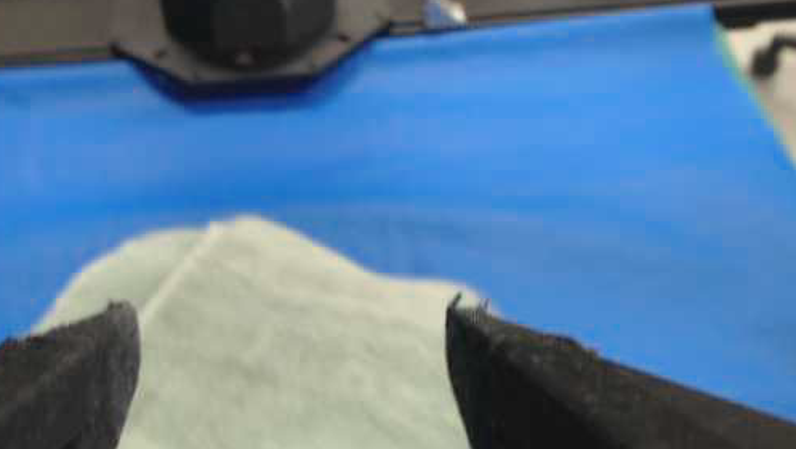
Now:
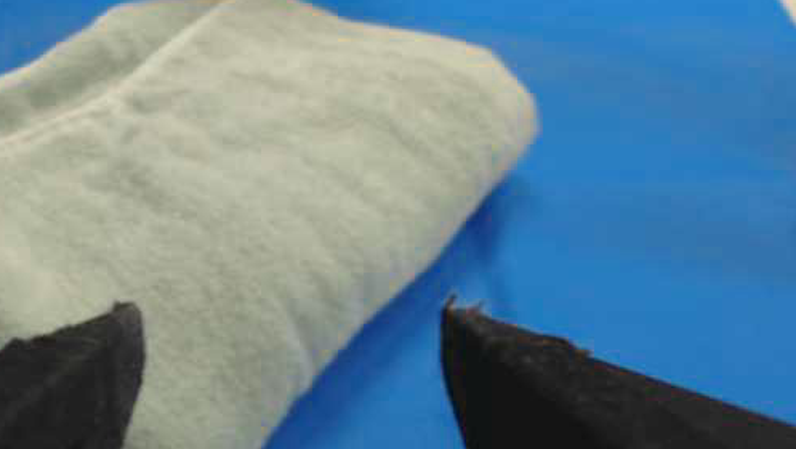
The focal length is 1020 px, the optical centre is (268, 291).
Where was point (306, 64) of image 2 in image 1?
[275, 334]
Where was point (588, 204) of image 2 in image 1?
hidden
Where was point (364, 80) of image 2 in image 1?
[338, 354]
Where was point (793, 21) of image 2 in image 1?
[793, 164]
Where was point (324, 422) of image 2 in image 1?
out of view
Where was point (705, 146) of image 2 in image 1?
[709, 347]
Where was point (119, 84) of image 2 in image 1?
hidden
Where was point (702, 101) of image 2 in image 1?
[702, 286]
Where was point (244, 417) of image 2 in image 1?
out of view
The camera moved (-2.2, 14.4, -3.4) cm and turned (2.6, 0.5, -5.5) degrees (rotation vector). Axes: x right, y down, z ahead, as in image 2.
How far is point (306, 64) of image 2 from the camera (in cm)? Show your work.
Match in image 1: (275, 334)
Lens distortion: small
Corrected for the turn = (275, 334) rotated by (-2.6, -0.5, 5.5) degrees = (260, 380)
Disparity in y = 380 - 64 = 316 px
Pixels from centre = 380 - 291 = 89 px
Depth = (focal length × move down - pixels from centre × move ahead) / disparity = (1020 × 14.4 - 89 × (-3.4)) / 316 = (14688 - (-302.6)) / 316 = 14990.6 / 316 = 47.4 cm
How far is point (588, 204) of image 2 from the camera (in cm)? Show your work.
Match in image 1: hidden, so can't triangulate
Depth by eye ≈ 49.6 cm
